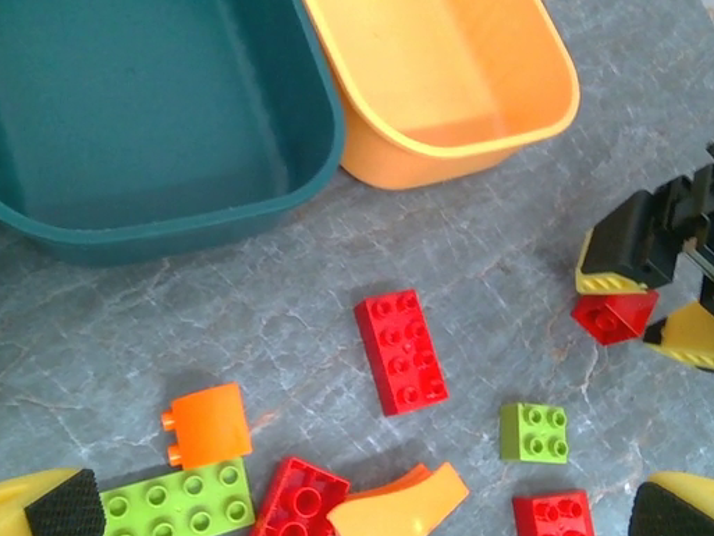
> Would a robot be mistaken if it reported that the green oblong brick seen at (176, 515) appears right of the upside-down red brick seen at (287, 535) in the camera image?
Yes.
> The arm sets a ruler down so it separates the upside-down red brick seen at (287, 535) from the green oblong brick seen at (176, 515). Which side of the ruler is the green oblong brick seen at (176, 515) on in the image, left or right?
Left.
